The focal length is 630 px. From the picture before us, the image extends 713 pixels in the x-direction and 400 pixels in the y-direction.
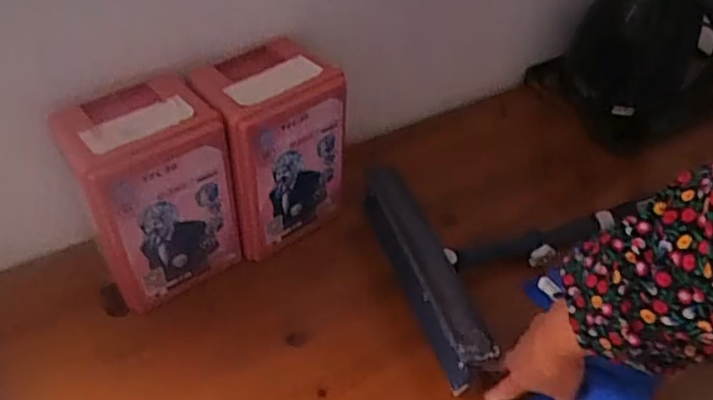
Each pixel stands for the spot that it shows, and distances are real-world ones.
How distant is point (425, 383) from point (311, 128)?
0.962ft

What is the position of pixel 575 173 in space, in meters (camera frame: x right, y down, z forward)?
(0.312, -0.038, 0.900)

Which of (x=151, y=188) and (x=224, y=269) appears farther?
(x=224, y=269)

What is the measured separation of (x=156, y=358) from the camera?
0.65m

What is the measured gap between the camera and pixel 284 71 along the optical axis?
2.149ft

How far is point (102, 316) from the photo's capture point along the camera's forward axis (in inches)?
26.36

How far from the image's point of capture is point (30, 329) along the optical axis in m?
0.67

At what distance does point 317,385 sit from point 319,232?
0.19 metres

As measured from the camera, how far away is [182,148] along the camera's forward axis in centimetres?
58.4

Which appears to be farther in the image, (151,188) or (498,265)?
(498,265)

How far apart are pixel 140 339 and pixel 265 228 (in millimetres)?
177

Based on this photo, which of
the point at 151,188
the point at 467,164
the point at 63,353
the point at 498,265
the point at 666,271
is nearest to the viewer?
the point at 666,271

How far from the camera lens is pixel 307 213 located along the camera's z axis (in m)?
0.75

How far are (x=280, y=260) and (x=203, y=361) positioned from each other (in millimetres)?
150

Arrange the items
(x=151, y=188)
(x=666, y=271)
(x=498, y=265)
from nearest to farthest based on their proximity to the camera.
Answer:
1. (x=666, y=271)
2. (x=151, y=188)
3. (x=498, y=265)

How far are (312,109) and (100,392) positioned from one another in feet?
1.16

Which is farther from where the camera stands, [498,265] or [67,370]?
[498,265]

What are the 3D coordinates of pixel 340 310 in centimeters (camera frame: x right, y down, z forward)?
(-1.8, 12.5, 71.9)

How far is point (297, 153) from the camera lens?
673mm

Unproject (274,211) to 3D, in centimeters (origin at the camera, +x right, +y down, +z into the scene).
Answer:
(-9.1, 1.3, 71.0)

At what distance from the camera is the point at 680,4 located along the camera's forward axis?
90.2 cm

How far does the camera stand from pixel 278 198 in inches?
27.55

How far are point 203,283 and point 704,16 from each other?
789 millimetres
